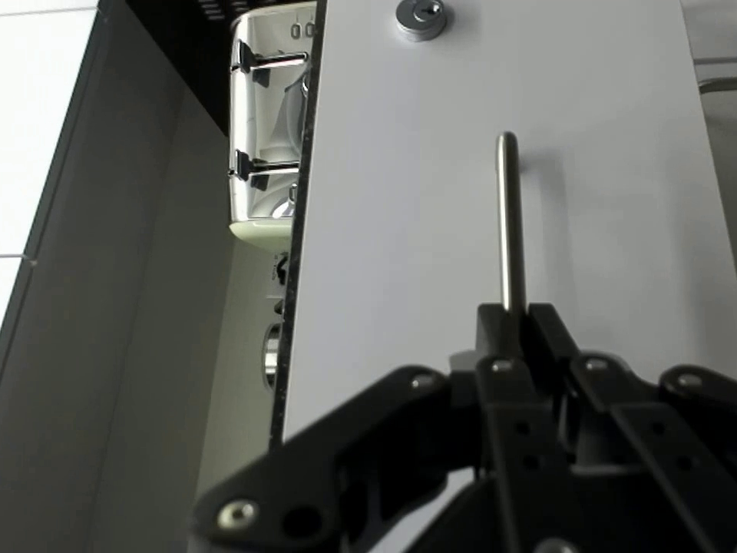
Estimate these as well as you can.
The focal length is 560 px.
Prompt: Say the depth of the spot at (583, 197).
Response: 20.1 cm

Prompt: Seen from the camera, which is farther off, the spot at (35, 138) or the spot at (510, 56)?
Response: The spot at (35, 138)

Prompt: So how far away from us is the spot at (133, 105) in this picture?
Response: 100.5 cm

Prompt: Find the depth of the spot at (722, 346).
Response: 17.4 cm

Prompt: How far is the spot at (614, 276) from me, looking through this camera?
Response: 18.8 cm

